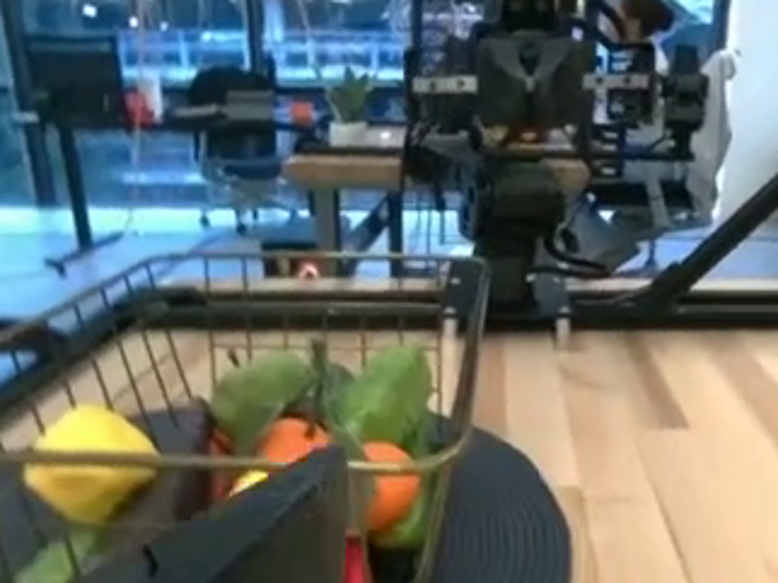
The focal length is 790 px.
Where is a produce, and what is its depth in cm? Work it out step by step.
Position in the image: (266, 383)
Endpoints: (221, 431), (293, 353)
Span in the image = sqrt((293 - 221)^2 + (431 - 353)^2) = 106 px
Real span: about 5.7 cm
Distance = focal length * real span / span in the image = 790 * 5.7 / 106 = 42.5 cm
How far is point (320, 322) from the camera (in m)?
0.776
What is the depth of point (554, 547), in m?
0.420
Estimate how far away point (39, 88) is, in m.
4.170
